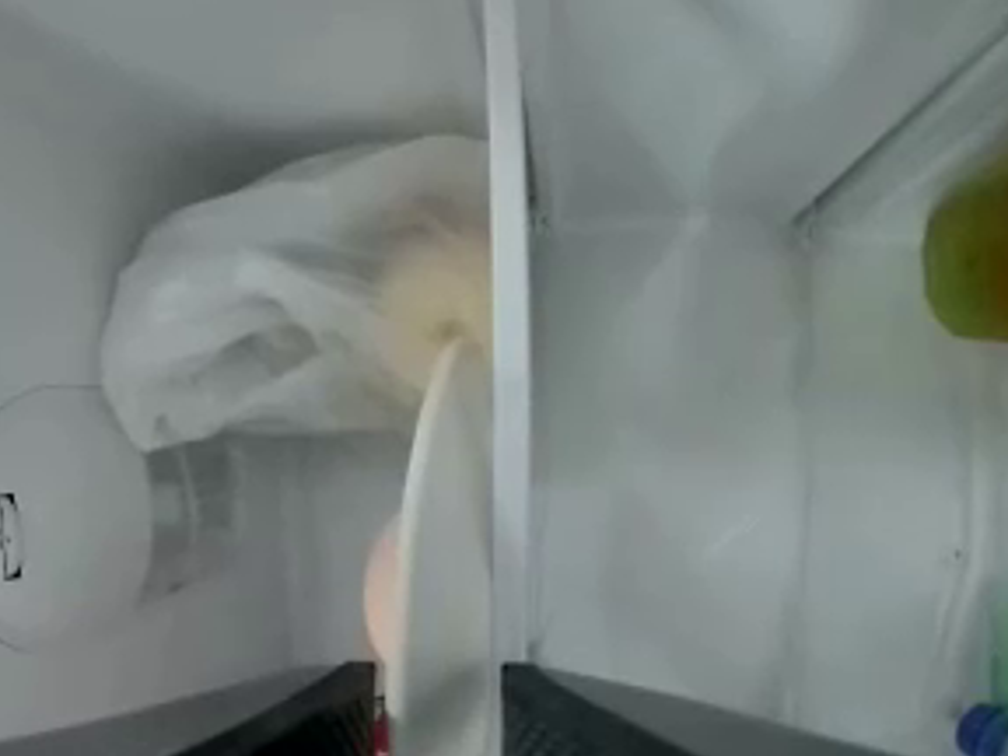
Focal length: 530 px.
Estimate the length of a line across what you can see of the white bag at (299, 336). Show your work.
Physical size ≈ 12.5 cm
Edges: (285, 170), (308, 432)
Apparent size = √((308 - 285)² + (432 - 170)²) = 263 px
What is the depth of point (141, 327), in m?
0.215
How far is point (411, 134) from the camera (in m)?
0.255
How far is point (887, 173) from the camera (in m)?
0.242
